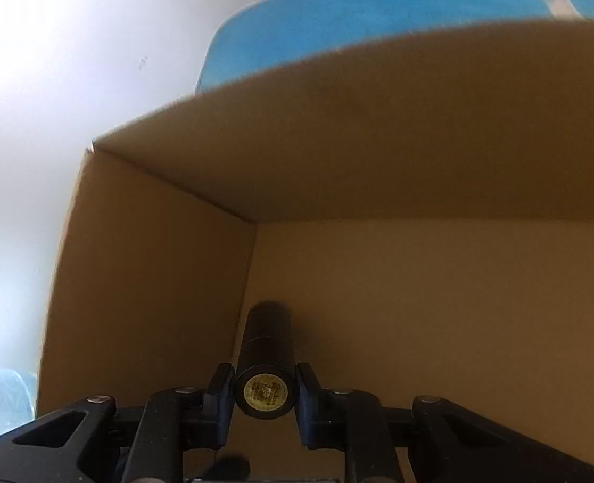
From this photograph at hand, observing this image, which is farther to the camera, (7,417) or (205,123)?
(7,417)

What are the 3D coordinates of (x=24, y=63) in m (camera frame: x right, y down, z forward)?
(-0.481, -0.339, 0.544)

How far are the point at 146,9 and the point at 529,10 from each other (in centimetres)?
83.3

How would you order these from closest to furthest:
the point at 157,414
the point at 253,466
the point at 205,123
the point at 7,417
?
the point at 157,414, the point at 205,123, the point at 253,466, the point at 7,417

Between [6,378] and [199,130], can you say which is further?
[6,378]

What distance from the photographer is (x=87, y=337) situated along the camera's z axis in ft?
0.43

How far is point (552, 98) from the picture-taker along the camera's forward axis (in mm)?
78

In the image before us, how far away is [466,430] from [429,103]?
3.11 inches

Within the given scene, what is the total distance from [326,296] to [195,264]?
64mm

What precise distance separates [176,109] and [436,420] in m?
0.12

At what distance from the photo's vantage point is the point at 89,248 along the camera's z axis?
5.21 inches

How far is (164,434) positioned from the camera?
0.07 meters

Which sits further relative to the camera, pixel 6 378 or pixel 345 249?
pixel 6 378

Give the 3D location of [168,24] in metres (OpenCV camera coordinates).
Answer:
(-0.286, -0.516, 0.797)

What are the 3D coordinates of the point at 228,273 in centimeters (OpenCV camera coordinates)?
(-3.4, 1.6, 19.4)

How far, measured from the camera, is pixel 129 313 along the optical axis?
0.478 ft

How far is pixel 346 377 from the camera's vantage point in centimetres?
17.3

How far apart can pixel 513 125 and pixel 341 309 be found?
11.8 cm

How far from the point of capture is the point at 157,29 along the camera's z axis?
777 mm

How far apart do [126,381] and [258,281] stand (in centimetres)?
9.0

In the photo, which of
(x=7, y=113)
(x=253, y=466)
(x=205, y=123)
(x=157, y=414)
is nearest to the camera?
(x=157, y=414)

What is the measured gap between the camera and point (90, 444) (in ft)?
0.20

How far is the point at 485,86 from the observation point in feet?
0.27
